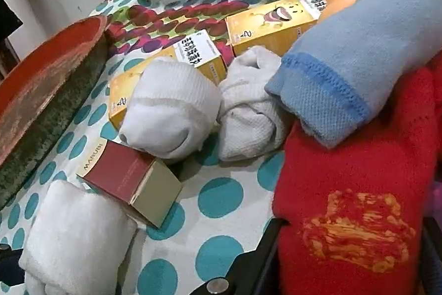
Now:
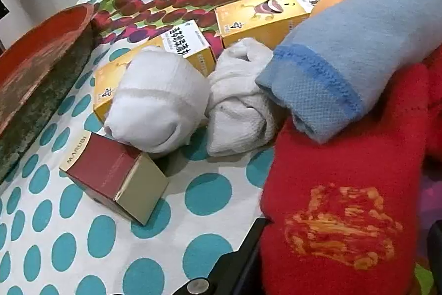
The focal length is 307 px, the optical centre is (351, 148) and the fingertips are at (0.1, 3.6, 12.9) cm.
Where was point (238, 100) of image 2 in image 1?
[248, 106]
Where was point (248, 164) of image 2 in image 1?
[258, 169]
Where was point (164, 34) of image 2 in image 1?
[176, 44]
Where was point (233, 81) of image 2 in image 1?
[243, 89]
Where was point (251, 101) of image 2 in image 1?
[261, 107]
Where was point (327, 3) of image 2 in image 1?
[331, 10]
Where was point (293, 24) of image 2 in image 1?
[301, 31]
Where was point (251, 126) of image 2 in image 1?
[260, 131]
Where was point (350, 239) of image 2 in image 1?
[368, 243]
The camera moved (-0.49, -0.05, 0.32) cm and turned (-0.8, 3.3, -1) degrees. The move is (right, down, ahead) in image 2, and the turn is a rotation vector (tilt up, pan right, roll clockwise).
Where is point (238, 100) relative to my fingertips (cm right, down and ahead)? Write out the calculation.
Same point in image 1: (248, 106)
Lens distortion: too large to triangulate
Depth by eye ≈ 14.5 cm
Right of the camera ≈ -5.7 cm
Down from the camera ≈ -2.4 cm
Offset = (right, down, depth) - fingertips = (-5.7, -2.4, 14.5) - (0.1, 3.6, 12.9) = (-5.8, -6.0, 1.6) cm
Between the fingers? no
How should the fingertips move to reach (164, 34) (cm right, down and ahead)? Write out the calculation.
Same point in image 1: (176, 44)
Lens distortion: too large to triangulate
Depth by eye ≈ 17.9 cm
Right of the camera ≈ -13.5 cm
Down from the camera ≈ -8.2 cm
Offset = (right, down, depth) - fingertips = (-13.5, -8.2, 17.9) - (0.1, 3.6, 12.9) = (-13.6, -11.8, 5.0) cm
Between the fingers? no
